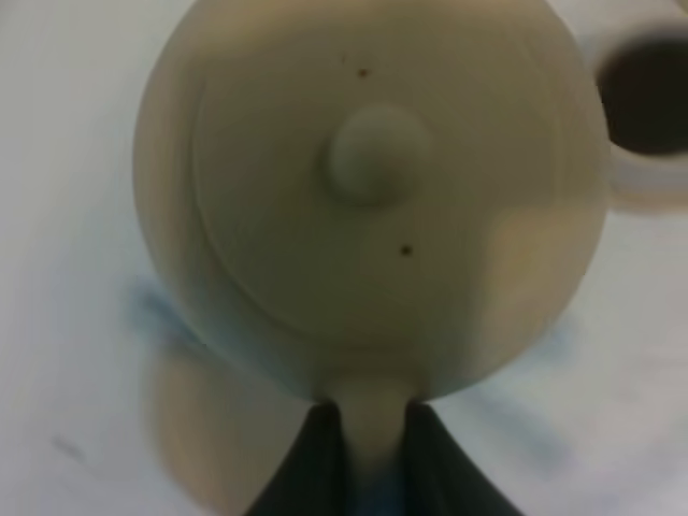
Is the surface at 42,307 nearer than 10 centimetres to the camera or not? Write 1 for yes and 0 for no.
0

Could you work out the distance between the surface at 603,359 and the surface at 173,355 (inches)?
Roughly 7.2 inches.

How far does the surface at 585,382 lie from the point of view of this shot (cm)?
It's about 25.2 centimetres away.

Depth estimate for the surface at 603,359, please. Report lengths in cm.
Depth: 25.1 centimetres.

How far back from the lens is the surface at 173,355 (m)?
Its depth is about 0.299 metres.

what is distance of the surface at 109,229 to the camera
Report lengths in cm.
Close to 31.6 centimetres.

